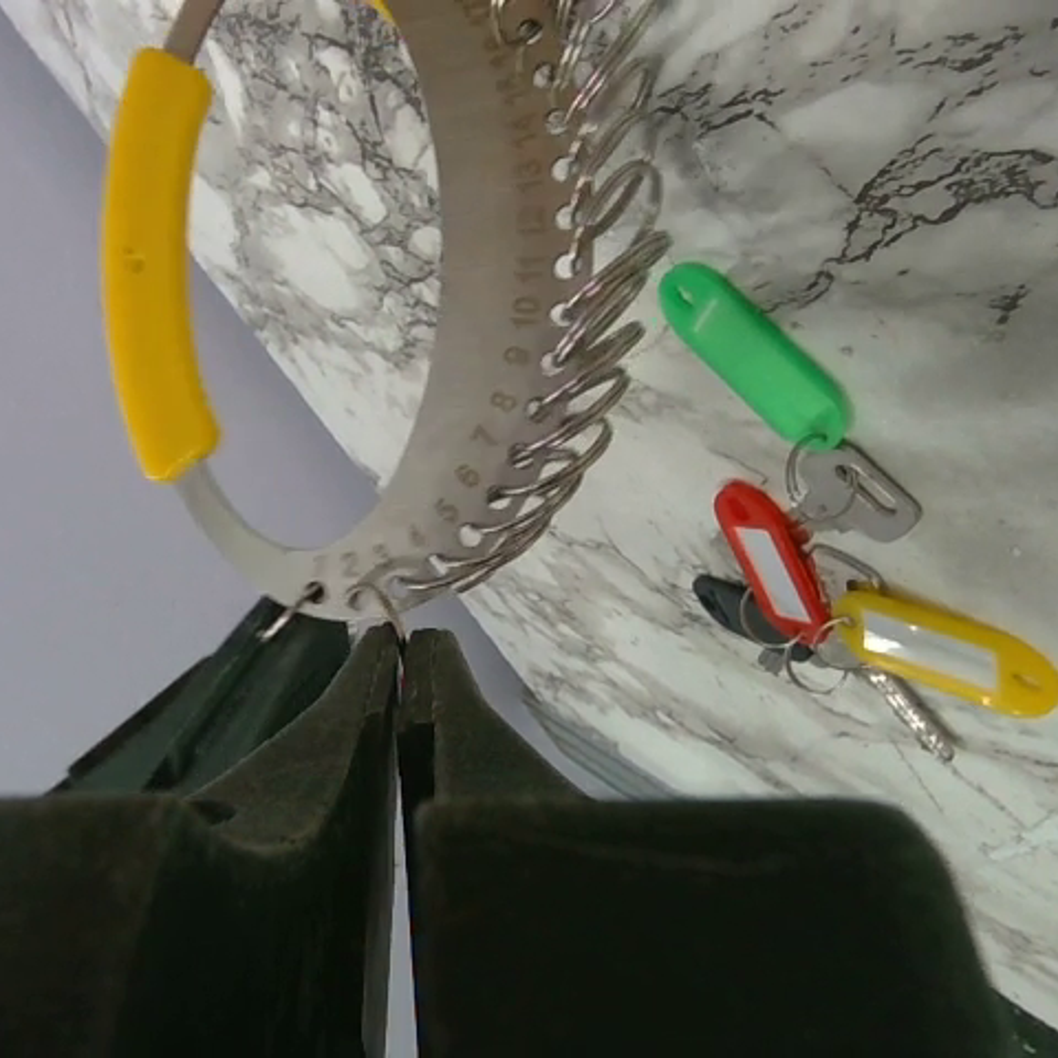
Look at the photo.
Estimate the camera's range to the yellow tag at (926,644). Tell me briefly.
About 7.4 inches.
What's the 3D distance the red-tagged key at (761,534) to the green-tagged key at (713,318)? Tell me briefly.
Roughly 2.5 inches in a straight line.
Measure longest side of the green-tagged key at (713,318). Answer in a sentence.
That's around 1.9 inches.
